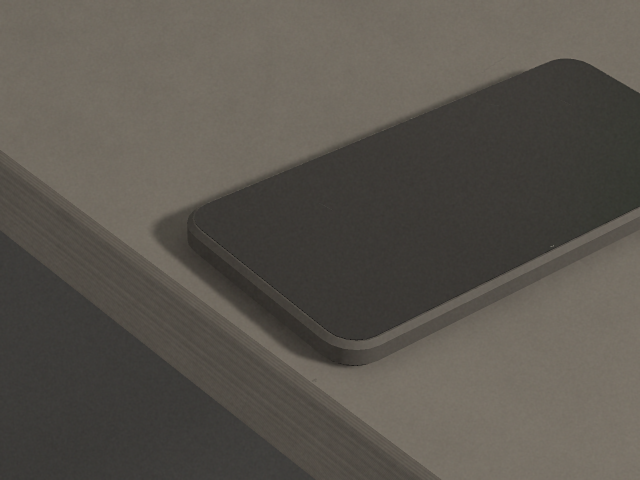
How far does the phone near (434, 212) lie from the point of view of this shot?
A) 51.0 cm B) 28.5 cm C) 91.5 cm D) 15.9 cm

A

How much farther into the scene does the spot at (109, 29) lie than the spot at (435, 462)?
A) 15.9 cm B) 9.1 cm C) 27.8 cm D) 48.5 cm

A

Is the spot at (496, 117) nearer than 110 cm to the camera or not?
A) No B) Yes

B

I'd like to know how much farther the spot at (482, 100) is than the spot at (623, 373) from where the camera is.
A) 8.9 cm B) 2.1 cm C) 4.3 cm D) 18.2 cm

A

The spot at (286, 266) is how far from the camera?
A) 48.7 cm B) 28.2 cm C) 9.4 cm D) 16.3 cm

A

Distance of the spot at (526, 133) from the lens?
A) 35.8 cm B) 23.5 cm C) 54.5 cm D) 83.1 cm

C

